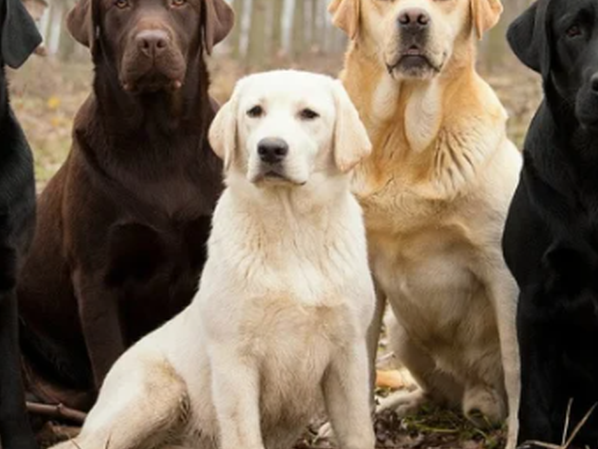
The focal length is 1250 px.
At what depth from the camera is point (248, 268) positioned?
3697 millimetres

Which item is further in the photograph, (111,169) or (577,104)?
(111,169)

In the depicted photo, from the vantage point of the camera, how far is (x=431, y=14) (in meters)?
4.28

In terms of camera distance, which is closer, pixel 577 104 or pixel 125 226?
pixel 577 104

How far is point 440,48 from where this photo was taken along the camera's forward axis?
4.31 meters

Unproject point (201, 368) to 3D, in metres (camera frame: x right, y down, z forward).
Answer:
(-0.30, 0.45, 3.86)

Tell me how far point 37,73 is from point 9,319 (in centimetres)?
1555

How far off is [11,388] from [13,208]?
2.01 ft

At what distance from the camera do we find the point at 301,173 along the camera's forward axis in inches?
142

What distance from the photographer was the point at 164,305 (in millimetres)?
4579

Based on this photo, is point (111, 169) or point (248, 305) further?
point (111, 169)

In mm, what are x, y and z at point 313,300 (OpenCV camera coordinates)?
(44, 223, 3676)

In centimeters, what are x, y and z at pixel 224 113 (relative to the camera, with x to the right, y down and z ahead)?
(-23, -33, 377)

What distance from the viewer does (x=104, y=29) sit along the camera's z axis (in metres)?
4.47

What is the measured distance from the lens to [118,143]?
4.47m

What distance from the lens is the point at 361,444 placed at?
12.5 ft

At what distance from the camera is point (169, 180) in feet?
14.6

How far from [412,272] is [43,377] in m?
1.64

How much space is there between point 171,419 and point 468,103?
1.57 metres

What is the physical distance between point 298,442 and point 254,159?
53.3 inches

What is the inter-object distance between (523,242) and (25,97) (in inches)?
544
